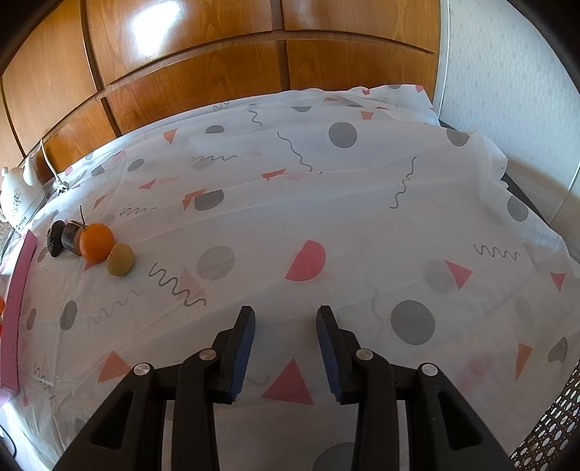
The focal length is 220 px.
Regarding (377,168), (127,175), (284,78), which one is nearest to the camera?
(377,168)

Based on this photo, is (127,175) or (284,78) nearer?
(127,175)

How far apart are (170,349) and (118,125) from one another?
0.502 metres

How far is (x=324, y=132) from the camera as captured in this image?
0.214 m

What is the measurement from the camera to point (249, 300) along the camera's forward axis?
0.134m

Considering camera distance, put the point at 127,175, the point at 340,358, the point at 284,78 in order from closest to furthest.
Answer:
the point at 340,358, the point at 127,175, the point at 284,78

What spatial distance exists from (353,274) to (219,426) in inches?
4.79

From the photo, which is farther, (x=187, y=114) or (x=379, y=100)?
(x=187, y=114)

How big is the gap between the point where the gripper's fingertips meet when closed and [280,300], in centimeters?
0.9

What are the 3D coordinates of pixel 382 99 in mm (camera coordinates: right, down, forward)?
(180, -284, 310)

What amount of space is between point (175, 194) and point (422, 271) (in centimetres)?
24.4

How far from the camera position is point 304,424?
86 mm

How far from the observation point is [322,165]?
21.8cm

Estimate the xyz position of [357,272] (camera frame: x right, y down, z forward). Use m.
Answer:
(0.048, 0.013, 0.140)

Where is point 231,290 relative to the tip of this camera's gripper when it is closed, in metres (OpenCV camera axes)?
(-0.036, -0.012, 0.011)

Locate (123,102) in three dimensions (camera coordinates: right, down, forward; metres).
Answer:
(-0.340, -0.318, 0.294)

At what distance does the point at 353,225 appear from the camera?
16.5 centimetres

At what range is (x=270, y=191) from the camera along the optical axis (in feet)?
0.651

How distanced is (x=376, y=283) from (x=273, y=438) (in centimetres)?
11.0

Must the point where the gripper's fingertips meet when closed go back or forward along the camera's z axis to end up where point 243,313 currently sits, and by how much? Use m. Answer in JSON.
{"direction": "back", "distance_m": 0.020}

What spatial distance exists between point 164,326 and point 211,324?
1.38 inches

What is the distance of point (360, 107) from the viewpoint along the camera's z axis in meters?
0.287

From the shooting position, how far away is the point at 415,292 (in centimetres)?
12.6

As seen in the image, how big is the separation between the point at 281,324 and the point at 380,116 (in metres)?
0.337

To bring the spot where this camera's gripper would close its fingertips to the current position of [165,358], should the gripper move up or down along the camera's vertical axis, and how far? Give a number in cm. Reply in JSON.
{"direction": "down", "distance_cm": 2.8}

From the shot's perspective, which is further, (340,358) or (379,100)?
(379,100)

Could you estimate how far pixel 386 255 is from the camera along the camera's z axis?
145 mm
